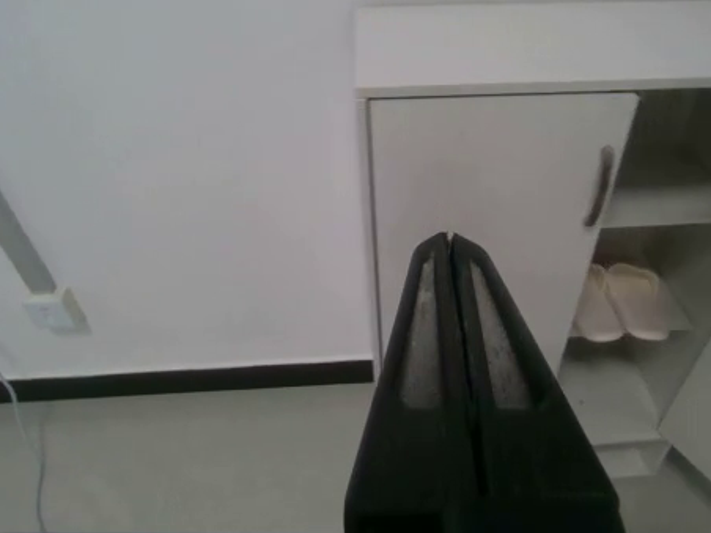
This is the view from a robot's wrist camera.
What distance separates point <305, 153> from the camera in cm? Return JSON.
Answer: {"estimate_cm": 77.7}
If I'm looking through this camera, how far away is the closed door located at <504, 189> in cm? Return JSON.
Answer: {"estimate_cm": 48.8}
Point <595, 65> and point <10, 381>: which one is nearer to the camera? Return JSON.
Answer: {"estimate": "point <595, 65>"}
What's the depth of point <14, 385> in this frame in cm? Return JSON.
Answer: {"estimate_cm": 111.7}
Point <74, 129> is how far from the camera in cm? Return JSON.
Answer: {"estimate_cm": 76.2}
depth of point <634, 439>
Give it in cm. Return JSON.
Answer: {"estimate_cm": 82.3}
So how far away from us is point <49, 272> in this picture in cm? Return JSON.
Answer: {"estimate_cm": 92.6}
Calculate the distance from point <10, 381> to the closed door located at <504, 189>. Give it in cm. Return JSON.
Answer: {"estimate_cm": 108.5}
